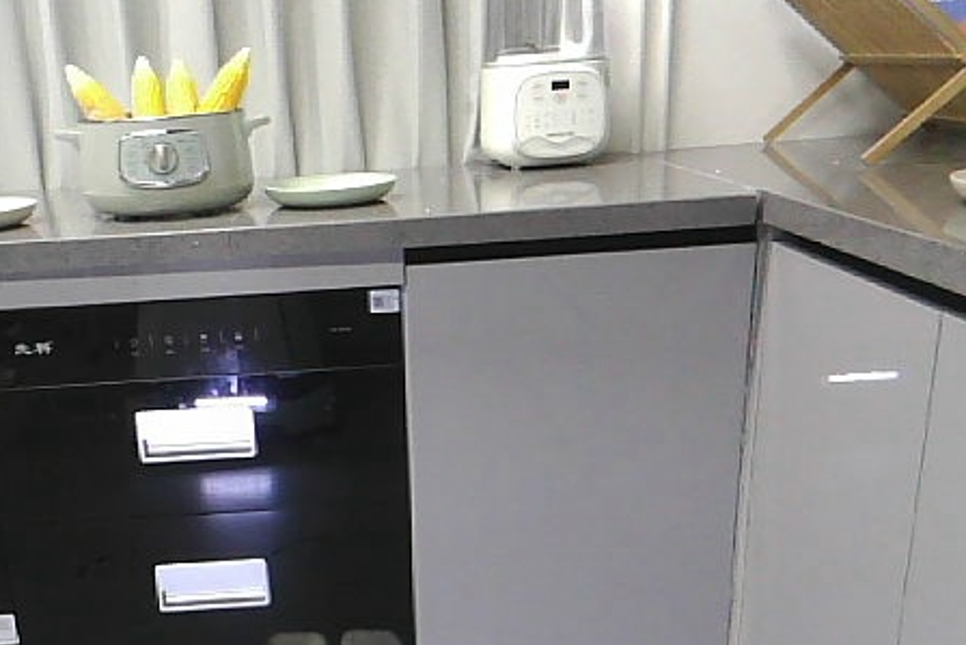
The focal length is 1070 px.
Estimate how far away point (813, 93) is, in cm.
186.9
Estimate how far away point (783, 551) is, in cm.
138.7
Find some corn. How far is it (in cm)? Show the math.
Location: (223, 95)
Edge pixels: (215, 110), (249, 52)
Apparent span = sqrt((249 - 215)^2 + (110 - 52)^2) = 67 px
Physical span: about 9.2 cm
Depth = focal length * physical span / apparent span = 1070 * 9.2 / 67 = 146.9 cm
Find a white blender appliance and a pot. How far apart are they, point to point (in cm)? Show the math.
White blender appliance: pixel (544, 78), depth: about 172.4 cm
Pot: pixel (160, 165), depth: about 143.5 cm
Offset across the image: about 60.7 cm
Depth offset = 172.4 - 143.5 = 28.9 cm
Distance = sqrt(offset across the image^2 + depth offset^2) = sqrt(60.7^2 + 28.9^2) = 67.2 cm
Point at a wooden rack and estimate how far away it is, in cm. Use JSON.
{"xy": [885, 26], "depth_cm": 159.1}
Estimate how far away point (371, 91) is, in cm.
195.2
